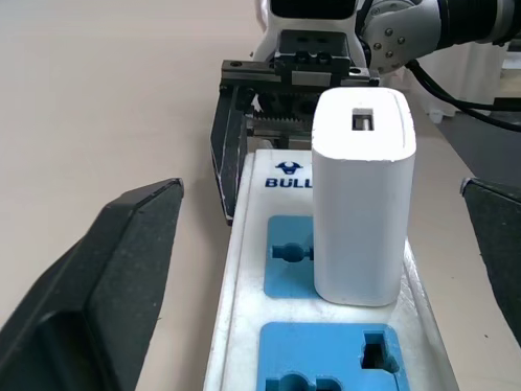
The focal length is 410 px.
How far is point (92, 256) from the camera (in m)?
0.065
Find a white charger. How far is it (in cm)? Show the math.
Location: (362, 125)
Opposite edges: (364, 88), (364, 304)
Size in pixels = 304 - 88 = 216 px
True size ~ 5.9 cm
Distance from the camera = focal length * true size / size in pixels = 410 * 5.9 / 216 = 11.2 cm
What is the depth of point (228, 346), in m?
0.101
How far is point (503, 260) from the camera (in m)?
0.084
